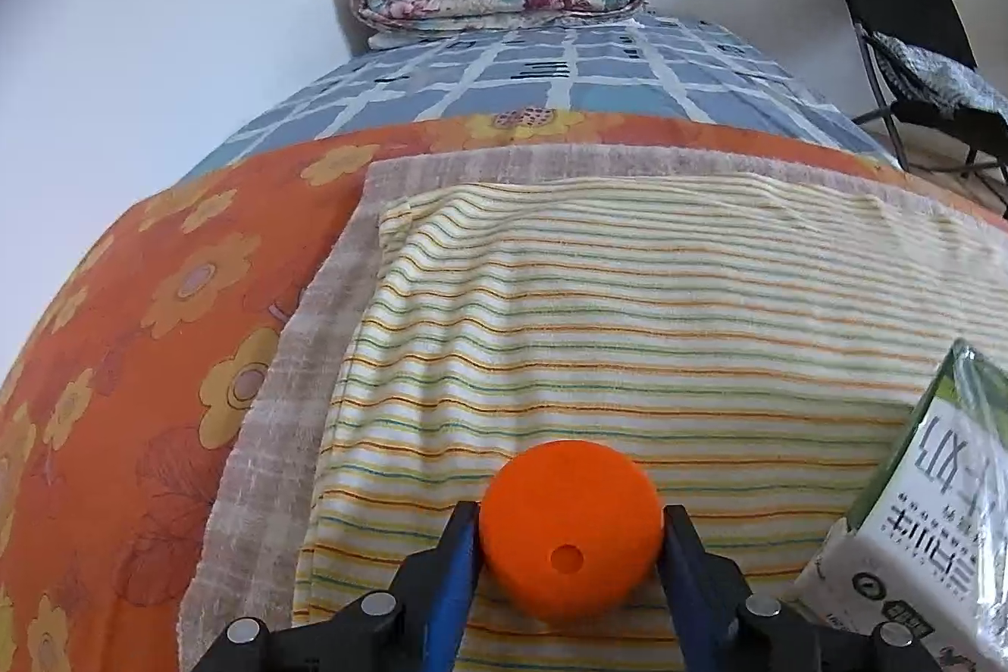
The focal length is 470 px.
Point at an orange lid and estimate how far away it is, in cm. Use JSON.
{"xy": [570, 515], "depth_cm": 10.7}
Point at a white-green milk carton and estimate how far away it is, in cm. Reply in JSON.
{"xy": [944, 546], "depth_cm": 7.7}
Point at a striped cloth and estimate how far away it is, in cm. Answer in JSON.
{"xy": [751, 334], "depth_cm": 17.2}
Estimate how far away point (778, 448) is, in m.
0.142
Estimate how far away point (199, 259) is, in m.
0.255
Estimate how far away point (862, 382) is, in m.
0.159
